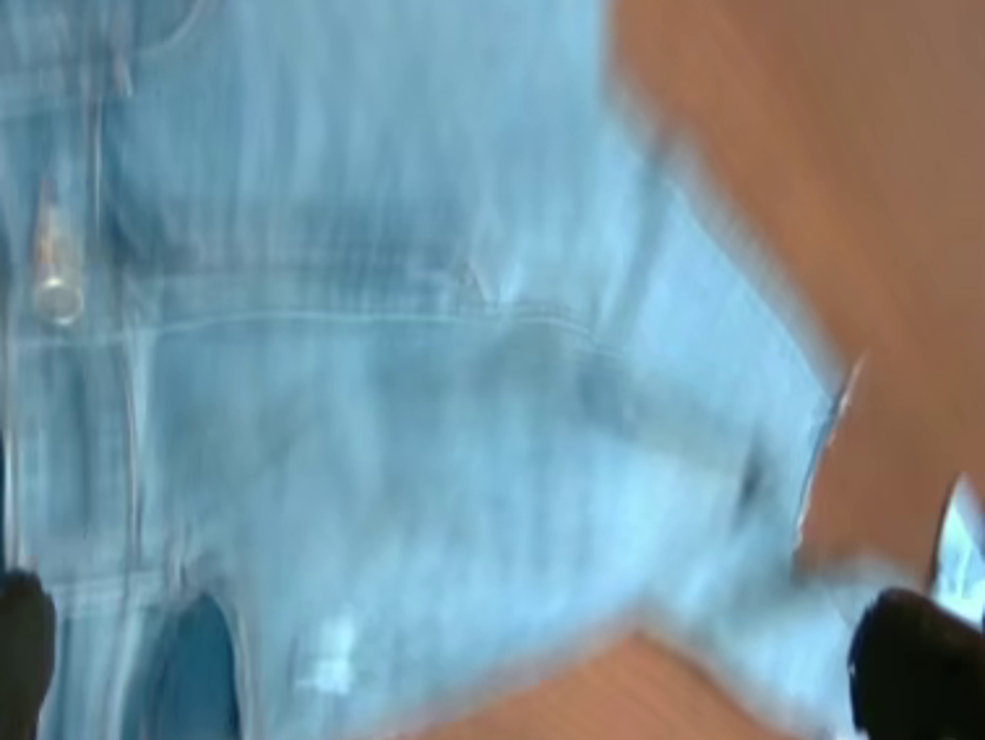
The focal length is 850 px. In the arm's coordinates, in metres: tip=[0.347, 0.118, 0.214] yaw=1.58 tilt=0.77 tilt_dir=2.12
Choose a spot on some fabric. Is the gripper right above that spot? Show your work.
Fabric: pixel (418, 376)
Spot straight below the gripper: (1, 367)
Gap right in the image: about 0.165 m
Gap up in the image: about -0.020 m
Image right, in the arm's axes = (cos(yaw), sin(yaw)) = (cos(1.58), sin(1.58)) = (-0.009, 1.000)
Image up, in the arm's axes = (-sin(yaw), cos(yaw)) = (-1.000, -0.009)
Move = gap right * image right + gap up * image up = 0.165 * (-0.009, 1.000) + (-0.020) * (-1.000, -0.009) = (0.019, 0.165) m
New position = tip + move = (0.347, 0.118) + (0.019, 0.165) = (0.366, 0.283) m
Length of the move = sqrt(0.019^2 + 0.165^2) = 0.166 m
Lined up (within 0.02 m)? 0.166 >= 0.02, so no
